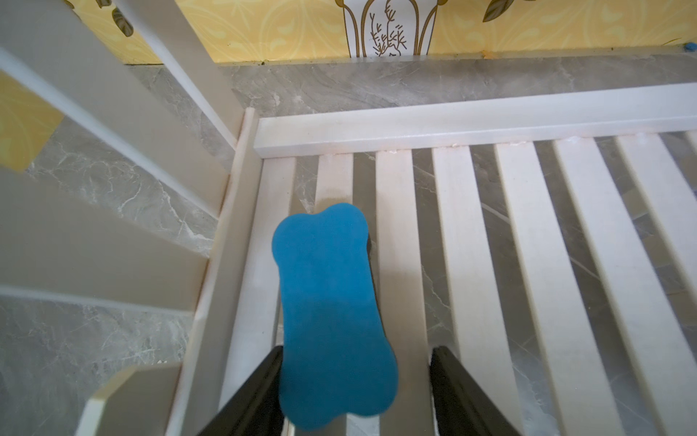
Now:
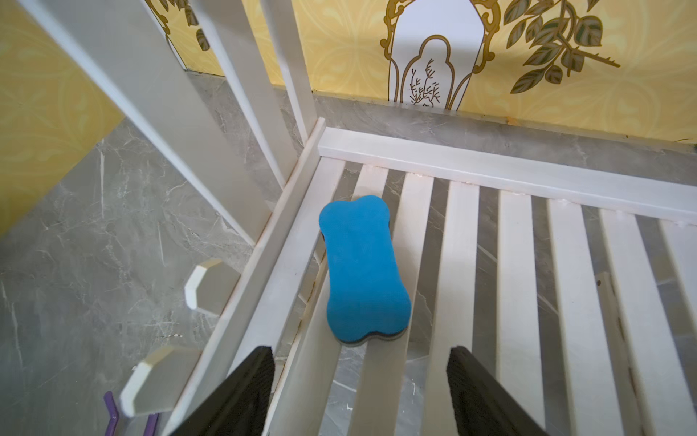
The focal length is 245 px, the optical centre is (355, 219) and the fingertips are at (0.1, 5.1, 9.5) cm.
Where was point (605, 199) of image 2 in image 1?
[619, 124]
